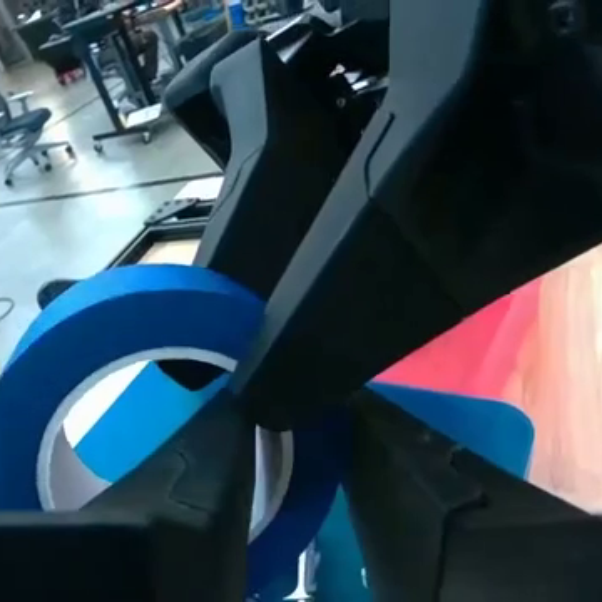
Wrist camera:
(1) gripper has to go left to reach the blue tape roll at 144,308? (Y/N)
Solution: Y
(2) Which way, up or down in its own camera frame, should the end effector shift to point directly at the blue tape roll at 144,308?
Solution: up
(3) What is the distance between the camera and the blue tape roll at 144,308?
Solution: 3.5 inches
